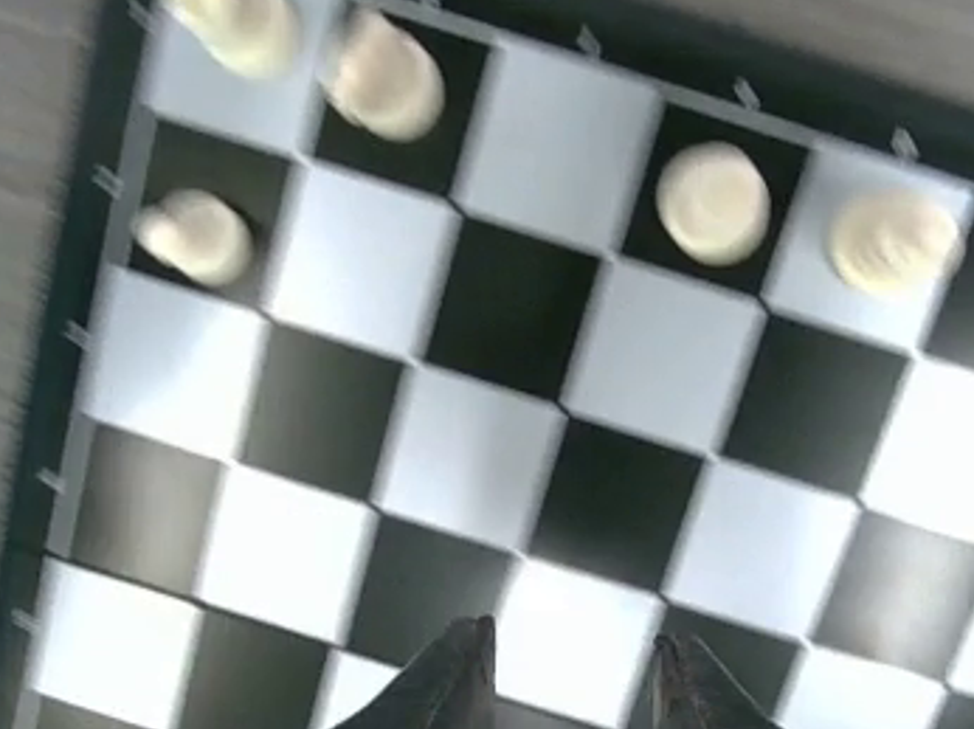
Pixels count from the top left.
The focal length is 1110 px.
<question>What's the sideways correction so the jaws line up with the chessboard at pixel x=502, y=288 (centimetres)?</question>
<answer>left: 1.5</answer>
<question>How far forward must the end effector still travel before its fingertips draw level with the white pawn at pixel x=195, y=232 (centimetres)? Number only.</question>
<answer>9.4</answer>
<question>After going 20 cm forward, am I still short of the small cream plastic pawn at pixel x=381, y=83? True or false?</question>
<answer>false</answer>
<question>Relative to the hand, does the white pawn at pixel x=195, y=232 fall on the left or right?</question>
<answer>left</answer>
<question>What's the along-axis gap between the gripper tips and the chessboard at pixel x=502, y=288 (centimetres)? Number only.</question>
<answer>9.3</answer>
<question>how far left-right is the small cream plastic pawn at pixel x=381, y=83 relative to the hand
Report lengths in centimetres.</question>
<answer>left: 3.4</answer>
